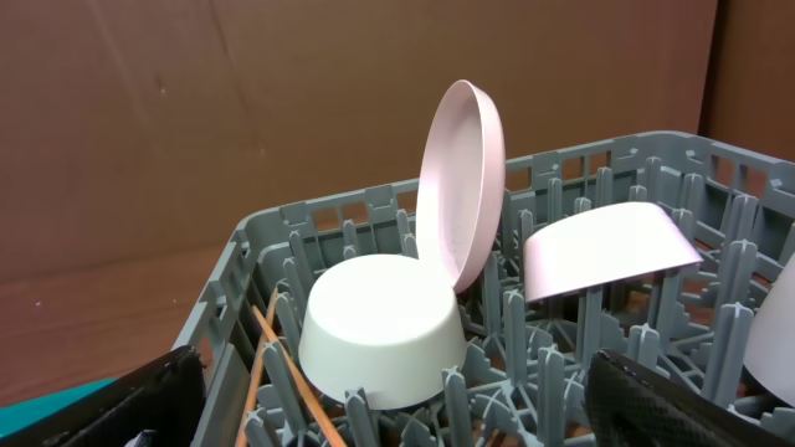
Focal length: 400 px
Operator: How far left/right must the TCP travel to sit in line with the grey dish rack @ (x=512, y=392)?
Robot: Right: 8.2 cm
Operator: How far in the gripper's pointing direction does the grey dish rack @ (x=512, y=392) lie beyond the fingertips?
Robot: 13.5 cm
